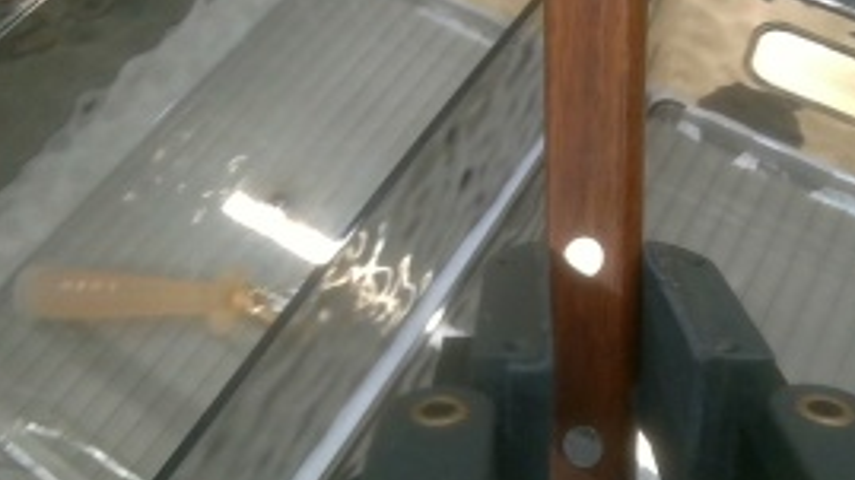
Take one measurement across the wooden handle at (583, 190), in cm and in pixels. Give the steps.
True size ≈ 1.1 cm
Edges: (548, 190), (640, 190)
Size in pixels = 640 − 548 = 92 px
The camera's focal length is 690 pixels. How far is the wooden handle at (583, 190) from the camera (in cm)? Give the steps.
Distance = focal length × true size ÷ size in pixels = 690 × 1.1 ÷ 92 = 8.3 cm
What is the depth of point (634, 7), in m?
0.087
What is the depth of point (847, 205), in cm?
27.3
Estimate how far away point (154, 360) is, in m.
0.257
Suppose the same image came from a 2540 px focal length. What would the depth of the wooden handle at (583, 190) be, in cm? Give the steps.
Distance = focal length × true size ÷ size in pixels = 2540 × 1.1 ÷ 92 = 30.4 cm
